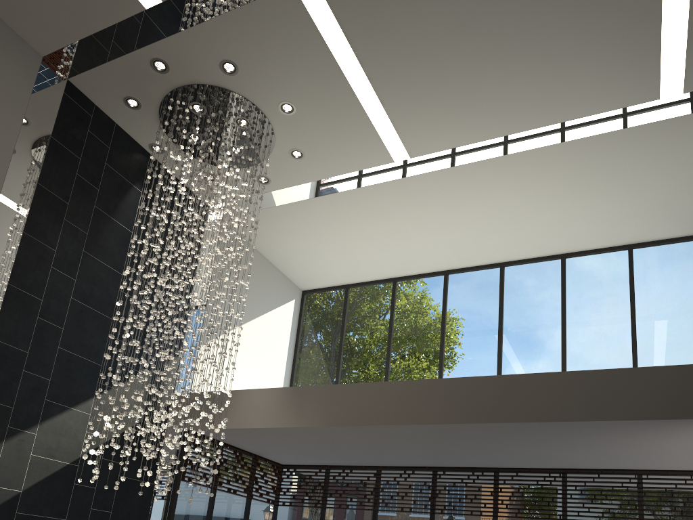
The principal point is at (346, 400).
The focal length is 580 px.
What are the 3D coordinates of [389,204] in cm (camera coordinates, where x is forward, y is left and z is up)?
(769, -57, 258)

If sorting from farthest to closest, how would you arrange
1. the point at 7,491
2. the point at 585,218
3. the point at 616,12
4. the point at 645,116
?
the point at 585,218, the point at 645,116, the point at 7,491, the point at 616,12

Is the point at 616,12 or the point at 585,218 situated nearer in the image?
the point at 616,12

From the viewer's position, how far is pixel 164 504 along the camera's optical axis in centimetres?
719

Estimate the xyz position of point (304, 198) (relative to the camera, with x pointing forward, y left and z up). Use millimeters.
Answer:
(7748, 562, 2684)

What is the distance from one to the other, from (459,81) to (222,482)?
5587 millimetres

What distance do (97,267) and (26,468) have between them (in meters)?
2.30

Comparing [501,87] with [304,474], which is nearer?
[501,87]

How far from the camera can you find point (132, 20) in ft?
17.7

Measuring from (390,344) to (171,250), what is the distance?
4159mm

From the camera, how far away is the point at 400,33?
5257mm

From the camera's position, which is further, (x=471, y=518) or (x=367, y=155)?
(x=471, y=518)

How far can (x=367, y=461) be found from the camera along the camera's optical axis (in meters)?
8.38

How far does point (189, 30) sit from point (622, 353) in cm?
623

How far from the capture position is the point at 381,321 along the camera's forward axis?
9454 millimetres

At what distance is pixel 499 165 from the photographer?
6775 mm

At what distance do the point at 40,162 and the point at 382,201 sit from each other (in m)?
3.97

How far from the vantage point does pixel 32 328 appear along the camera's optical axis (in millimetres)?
5699

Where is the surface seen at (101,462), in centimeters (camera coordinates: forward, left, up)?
(637, 268, -68)

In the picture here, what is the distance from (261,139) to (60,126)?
2.10 metres

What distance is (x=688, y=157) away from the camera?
6353 millimetres

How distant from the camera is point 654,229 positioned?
7646 mm

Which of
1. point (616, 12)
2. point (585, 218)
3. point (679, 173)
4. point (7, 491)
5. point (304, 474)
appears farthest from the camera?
point (304, 474)
